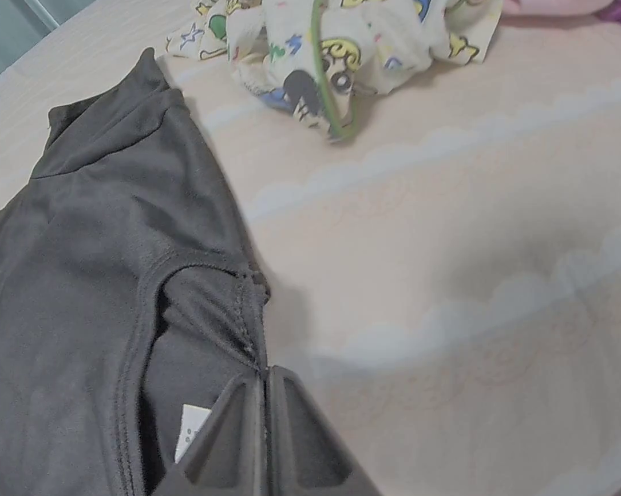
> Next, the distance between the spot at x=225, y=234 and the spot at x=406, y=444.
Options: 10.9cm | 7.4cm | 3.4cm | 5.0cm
10.9cm
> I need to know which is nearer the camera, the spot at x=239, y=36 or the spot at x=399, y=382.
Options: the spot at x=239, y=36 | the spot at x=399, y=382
the spot at x=399, y=382
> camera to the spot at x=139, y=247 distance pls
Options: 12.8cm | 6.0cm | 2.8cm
12.8cm
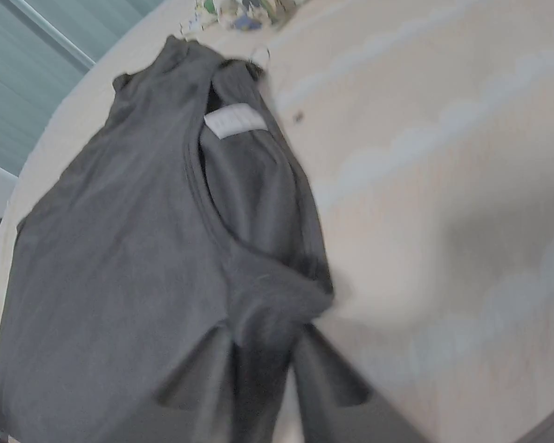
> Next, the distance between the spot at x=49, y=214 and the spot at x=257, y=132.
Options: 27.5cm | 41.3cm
41.3cm
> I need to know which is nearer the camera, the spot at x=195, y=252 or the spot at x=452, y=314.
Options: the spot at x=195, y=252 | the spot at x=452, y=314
the spot at x=452, y=314
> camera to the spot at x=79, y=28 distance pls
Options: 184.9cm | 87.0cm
87.0cm
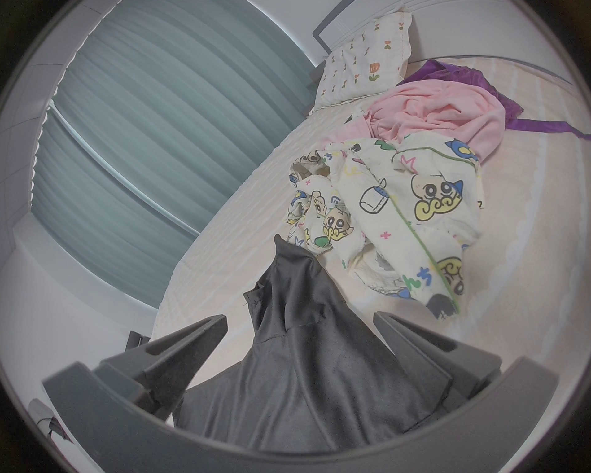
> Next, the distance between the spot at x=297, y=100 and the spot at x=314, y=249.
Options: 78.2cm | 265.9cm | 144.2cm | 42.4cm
144.2cm
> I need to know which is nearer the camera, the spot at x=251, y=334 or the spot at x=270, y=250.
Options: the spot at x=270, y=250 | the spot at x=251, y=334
the spot at x=251, y=334
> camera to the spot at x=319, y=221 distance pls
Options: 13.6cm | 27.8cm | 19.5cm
19.5cm
